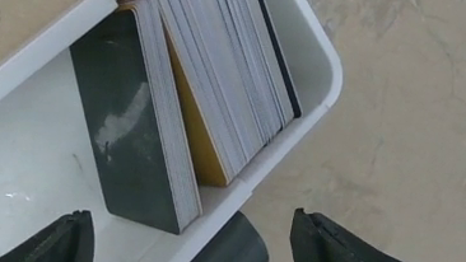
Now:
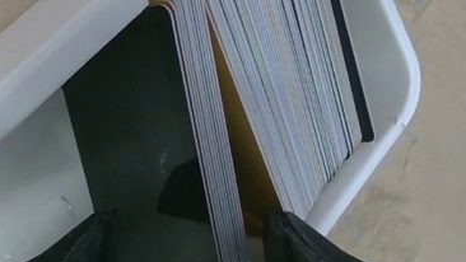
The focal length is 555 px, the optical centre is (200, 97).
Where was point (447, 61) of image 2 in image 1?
[412, 75]
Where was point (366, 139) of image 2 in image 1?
[296, 116]
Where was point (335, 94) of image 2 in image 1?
[267, 78]
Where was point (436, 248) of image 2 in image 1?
[409, 240]
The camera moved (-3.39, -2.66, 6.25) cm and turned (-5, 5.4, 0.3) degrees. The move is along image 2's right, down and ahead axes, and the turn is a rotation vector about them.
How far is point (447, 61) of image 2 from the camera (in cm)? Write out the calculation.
Same point in image 1: (412, 75)
Lens distortion: small
With the camera's turn undone = (412, 75) rotated by (5, -5.4, -0.3) degrees = (355, 27)
Disparity in x = 355 - 447 = -92 px
Pixels from centre = 355 - 200 = 155 px
Depth = (focal length × move right - pixels from centre × move ahead) / disparity = (555 × (-3.39) - 155 × 6.25) / (-92) = (-1881.45 - 968.75) / (-92) = -2850.2 / (-92) = 31.0 cm
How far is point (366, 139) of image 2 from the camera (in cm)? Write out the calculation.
Same point in image 1: (296, 116)
Lens distortion: small
With the camera's turn undone = (296, 116) rotated by (5, -5.4, -0.3) degrees = (243, 67)
Disparity in x = 243 - 366 = -123 px
Pixels from centre = 243 - 200 = 43 px
Depth = (focal length × move right - pixels from centre × move ahead) / disparity = (555 × (-3.39) - 43 × 6.25) / (-123) = (-1881.45 - 268.75) / (-123) = -2150.2 / (-123) = 17.5 cm
